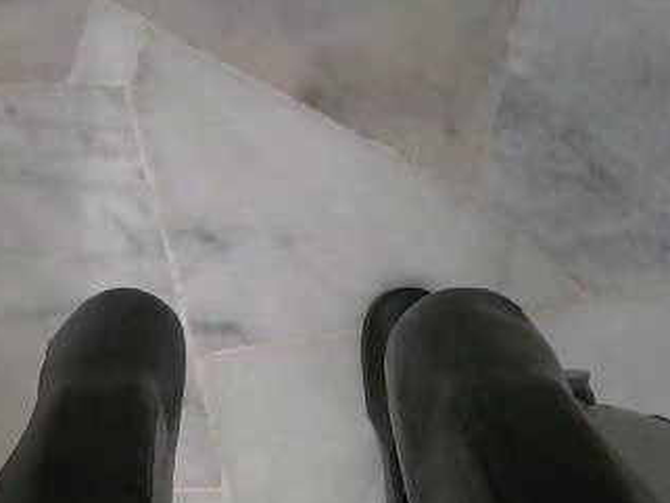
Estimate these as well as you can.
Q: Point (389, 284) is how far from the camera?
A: 62.8 centimetres
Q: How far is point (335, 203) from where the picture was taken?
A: 62.8 centimetres
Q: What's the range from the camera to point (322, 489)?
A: 62.4 centimetres
